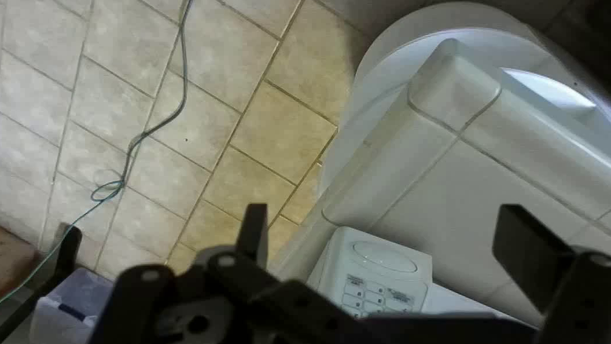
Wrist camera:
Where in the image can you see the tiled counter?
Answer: column 460, row 200
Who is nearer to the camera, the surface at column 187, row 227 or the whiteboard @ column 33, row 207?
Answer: I don't see a whiteboard.
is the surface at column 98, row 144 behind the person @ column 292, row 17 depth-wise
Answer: I'd need a view that shows the person, and this one doesn't.
